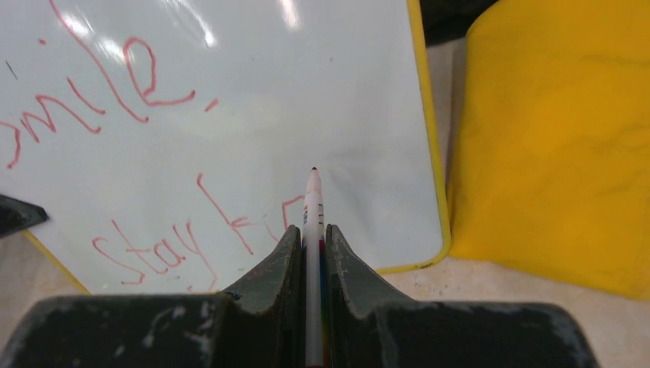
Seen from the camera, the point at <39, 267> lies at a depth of 0.407 meters.
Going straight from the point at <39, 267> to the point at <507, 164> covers 0.535 meters.
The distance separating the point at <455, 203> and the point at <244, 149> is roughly 0.176 meters.
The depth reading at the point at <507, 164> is 0.266 meters.
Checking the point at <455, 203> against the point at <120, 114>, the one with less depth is the point at <120, 114>.
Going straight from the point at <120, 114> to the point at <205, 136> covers 0.057 meters.
